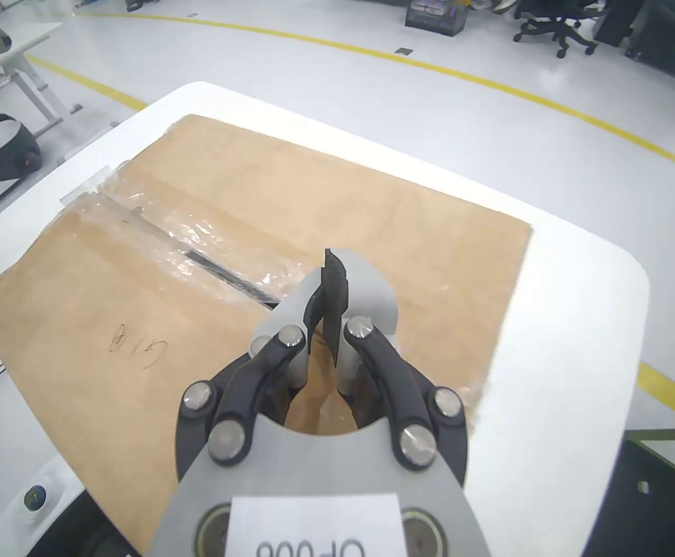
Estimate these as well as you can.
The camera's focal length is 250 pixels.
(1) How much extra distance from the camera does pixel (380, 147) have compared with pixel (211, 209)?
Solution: about 24.9 centimetres
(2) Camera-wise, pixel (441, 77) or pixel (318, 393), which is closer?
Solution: pixel (318, 393)
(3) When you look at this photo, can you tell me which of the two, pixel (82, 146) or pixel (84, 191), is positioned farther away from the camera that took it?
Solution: pixel (82, 146)
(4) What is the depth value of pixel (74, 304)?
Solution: about 15.6 centimetres
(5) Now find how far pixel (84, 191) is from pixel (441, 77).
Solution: about 218.4 centimetres
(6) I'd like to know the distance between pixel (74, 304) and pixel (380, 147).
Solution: about 44.4 centimetres
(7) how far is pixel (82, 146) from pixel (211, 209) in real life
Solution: about 232.5 centimetres
